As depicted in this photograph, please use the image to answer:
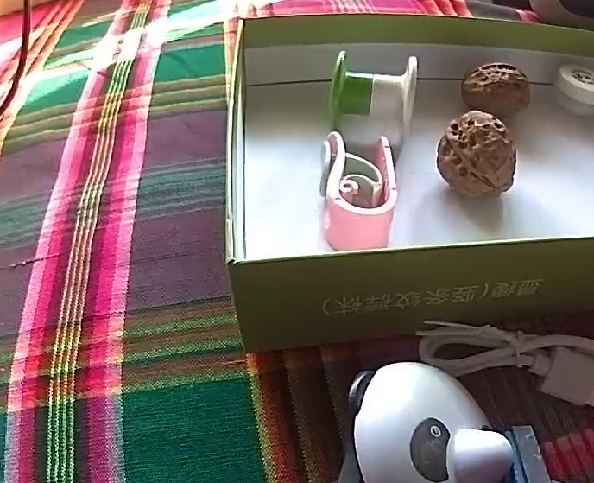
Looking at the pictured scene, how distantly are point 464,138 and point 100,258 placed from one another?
0.422 feet

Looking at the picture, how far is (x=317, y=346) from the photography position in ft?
0.476

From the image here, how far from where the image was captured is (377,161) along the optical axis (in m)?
0.183

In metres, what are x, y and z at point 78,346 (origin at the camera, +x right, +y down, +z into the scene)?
(-0.067, 0.029, 0.150)

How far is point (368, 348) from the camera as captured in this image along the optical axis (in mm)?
144

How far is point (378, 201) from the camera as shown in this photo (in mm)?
168

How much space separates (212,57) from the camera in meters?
0.267

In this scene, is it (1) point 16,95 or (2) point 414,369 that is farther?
(1) point 16,95

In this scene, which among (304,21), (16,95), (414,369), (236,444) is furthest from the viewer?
(16,95)

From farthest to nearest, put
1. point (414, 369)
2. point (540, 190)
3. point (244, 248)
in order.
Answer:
point (540, 190)
point (244, 248)
point (414, 369)

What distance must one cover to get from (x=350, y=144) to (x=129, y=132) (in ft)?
0.318

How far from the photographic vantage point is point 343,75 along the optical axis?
0.191 metres

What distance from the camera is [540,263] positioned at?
0.126 metres

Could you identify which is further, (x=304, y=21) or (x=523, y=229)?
(x=304, y=21)

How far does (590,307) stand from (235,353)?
106 millimetres

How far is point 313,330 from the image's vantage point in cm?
13.8

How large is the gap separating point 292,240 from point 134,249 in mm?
54

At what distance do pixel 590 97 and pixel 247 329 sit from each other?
190mm

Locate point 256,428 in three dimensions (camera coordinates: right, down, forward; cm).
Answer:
(-1.2, 4.7, 13.0)

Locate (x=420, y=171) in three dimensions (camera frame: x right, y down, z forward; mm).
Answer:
(46, -27, 195)

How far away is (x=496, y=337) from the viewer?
0.132 metres

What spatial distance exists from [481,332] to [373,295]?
0.032 metres

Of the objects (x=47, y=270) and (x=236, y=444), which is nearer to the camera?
(x=236, y=444)
